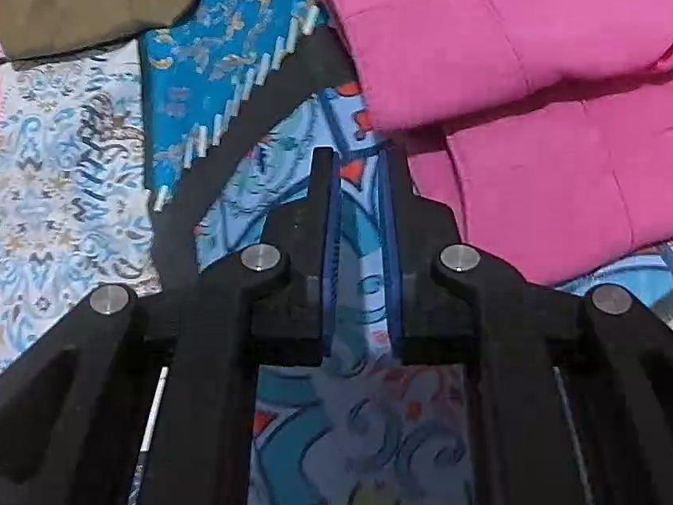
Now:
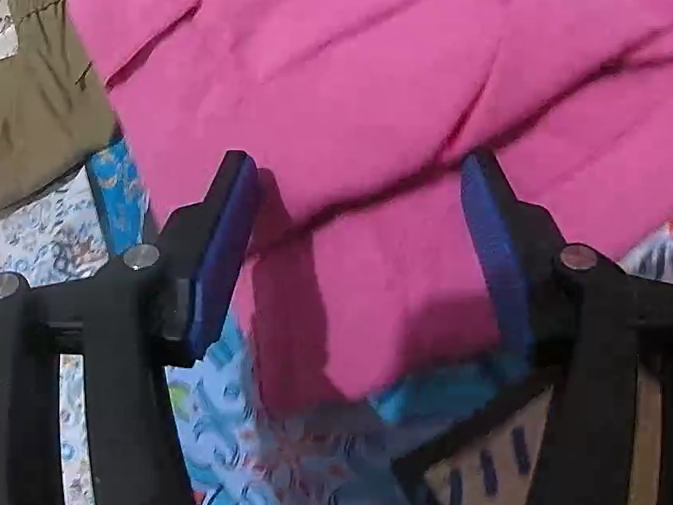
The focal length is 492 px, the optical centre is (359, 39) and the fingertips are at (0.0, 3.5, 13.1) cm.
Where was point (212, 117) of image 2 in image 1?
out of view
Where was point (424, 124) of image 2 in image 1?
[649, 37]
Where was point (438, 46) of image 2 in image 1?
out of view
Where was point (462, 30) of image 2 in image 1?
out of view
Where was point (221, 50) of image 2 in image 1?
out of view
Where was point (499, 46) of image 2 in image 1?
out of view
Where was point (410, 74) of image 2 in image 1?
out of view
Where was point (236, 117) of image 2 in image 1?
out of view
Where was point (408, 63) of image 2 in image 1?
out of view
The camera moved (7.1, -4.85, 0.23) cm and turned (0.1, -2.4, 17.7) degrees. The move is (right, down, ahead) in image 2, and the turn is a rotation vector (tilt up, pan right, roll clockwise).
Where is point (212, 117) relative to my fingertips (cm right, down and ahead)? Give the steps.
In image 1: out of view, so can't triangulate
Depth by eye ≈ 14.5 cm
Right of the camera ≈ -4.5 cm
Down from the camera ≈ 2.4 cm
From the fingertips = (right, down, depth) − fingertips = (-4.5, 2.4, 14.5) − (0.0, 3.5, 13.1) = (-4.5, -1.1, 1.4) cm
Would the fingertips close on that exact spot? no
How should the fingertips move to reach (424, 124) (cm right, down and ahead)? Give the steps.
In image 1: (649, 37)
Lens distortion: too large to triangulate
Depth by eye ≈ 12.1 cm
Right of the camera = (x − centre x) × depth / focal length = (424 − 359) × 12.1 / 492 = 1.6 cm
Down from the camera = (y − centre y) × depth / focal length = (124 − 39) × 12.1 / 492 = 2.1 cm
From the fingertips = (right, down, depth) − fingertips = (1.6, 2.1, 12.1) − (0.0, 3.5, 13.1) = (1.6, -1.4, -1.0) cm
Would the fingertips close on that exact spot? maybe
